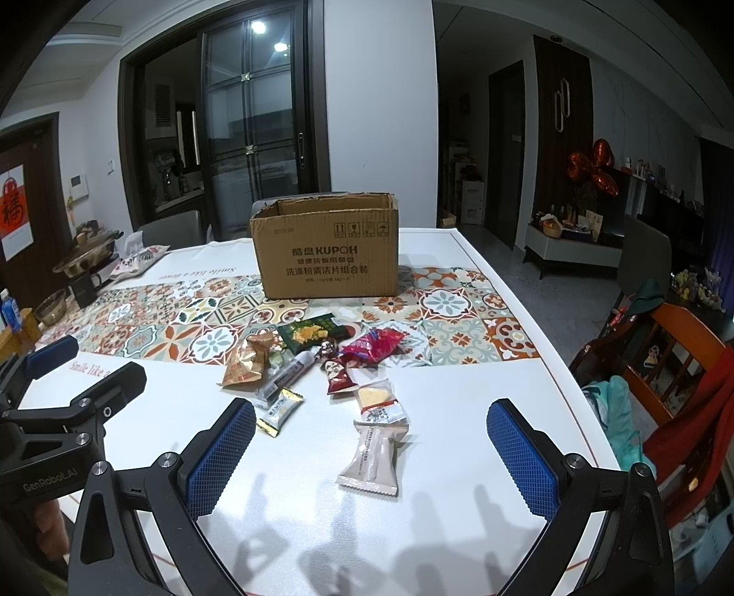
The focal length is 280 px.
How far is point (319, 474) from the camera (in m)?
0.22
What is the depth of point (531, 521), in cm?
16.5
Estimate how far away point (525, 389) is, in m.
0.29
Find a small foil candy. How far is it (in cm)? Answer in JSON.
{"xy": [271, 423], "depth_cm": 26.2}
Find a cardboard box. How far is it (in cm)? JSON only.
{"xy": [317, 247], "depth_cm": 42.7}
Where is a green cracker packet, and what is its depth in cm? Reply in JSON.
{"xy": [304, 333], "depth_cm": 36.0}
